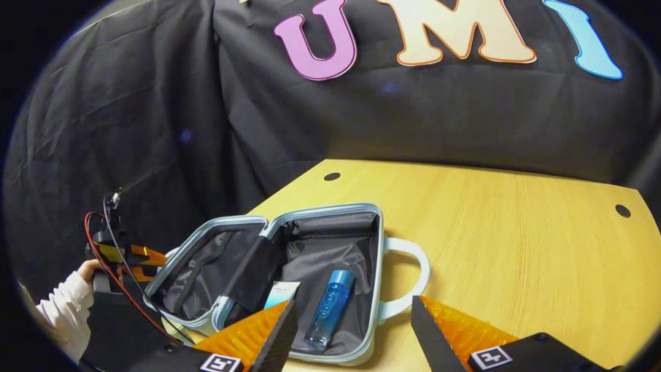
From this vantage point, how far off is the surface at x=266, y=159?
Answer: Somewhere near 108.6 cm.
depth of the surface at x=398, y=223 relative to the surface at x=284, y=318, how much more
Answer: 37.6 cm.
Depth comparison between the surface at x=343, y=152 and the surface at x=355, y=232: which is farther?
Answer: the surface at x=343, y=152
At what distance from the camera does the surface at x=383, y=186 appear?
Answer: 65.1 cm, roughly.
